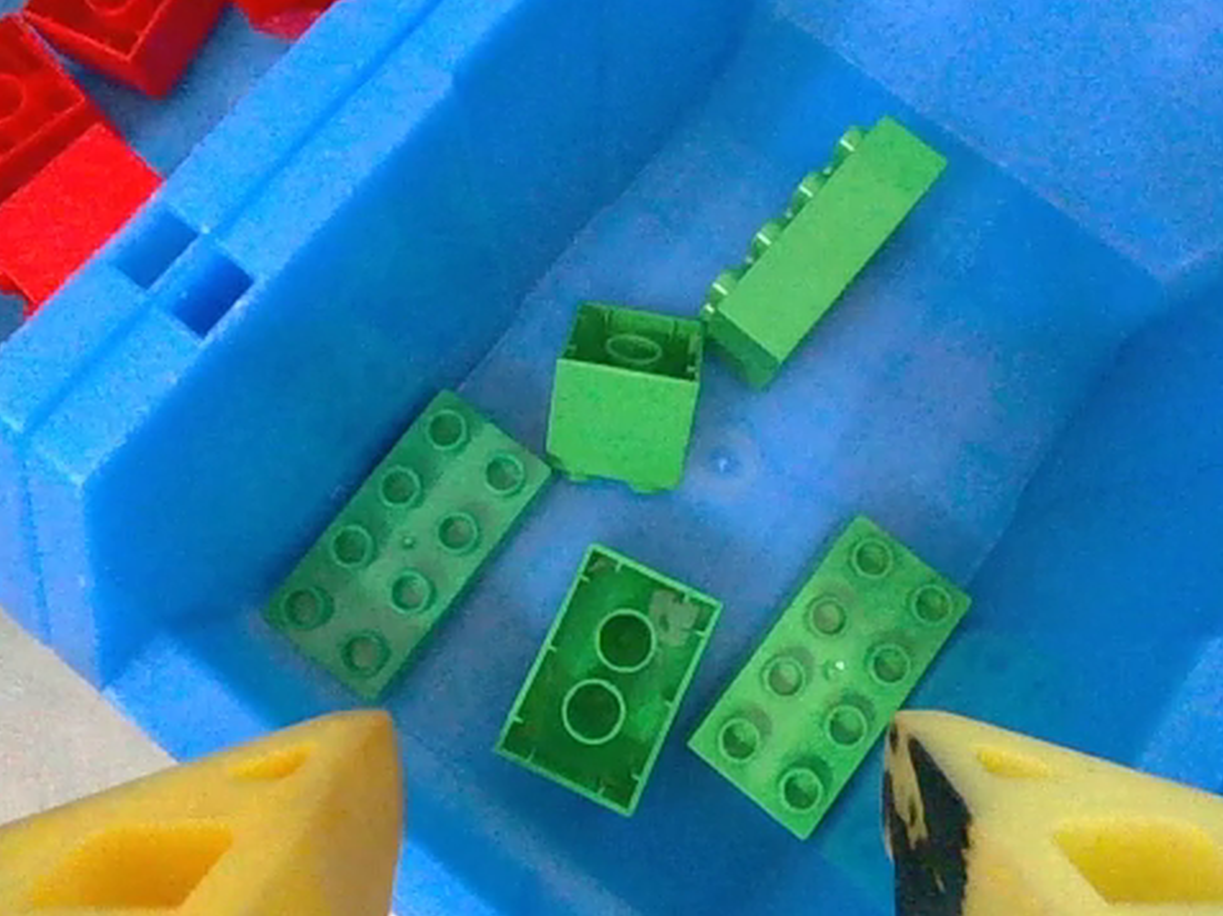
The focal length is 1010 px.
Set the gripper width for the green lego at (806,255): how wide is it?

It measures about 23 millimetres.

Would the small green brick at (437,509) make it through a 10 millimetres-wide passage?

No.

